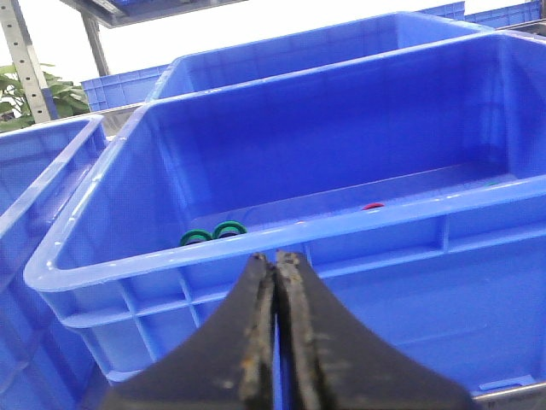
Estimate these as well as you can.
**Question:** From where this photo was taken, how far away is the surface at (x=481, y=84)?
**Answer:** 49.6 centimetres.

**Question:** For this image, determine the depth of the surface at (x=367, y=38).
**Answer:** Roughly 75.5 centimetres from the viewpoint.

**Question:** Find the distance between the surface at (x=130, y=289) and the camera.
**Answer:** About 21.0 centimetres.

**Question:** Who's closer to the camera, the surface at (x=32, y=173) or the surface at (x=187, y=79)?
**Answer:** The nearer one is the surface at (x=32, y=173).

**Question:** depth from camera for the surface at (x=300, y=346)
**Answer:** It's roughly 6.9 centimetres from the lens.

